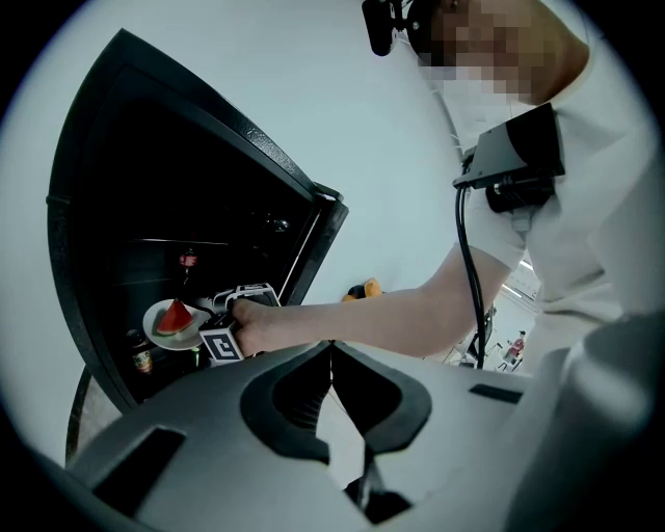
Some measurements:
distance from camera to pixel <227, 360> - 17 cm
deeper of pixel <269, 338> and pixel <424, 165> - Pixel <424, 165>
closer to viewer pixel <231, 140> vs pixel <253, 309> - Pixel <231, 140>
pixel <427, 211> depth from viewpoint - 149 cm
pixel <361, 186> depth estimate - 96 cm
